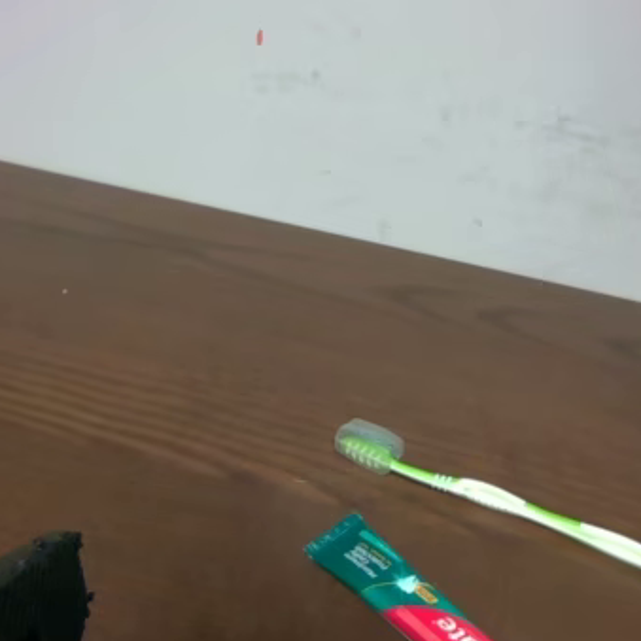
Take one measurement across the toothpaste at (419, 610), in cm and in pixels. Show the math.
True span ≈ 2.2 cm
Edges: (401, 631), (437, 592)
Span in pixels = √((437 − 401)² + (631 − 592)²) = 53 px
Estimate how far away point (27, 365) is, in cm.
37.8
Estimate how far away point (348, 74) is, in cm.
55.0
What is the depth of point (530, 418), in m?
0.419
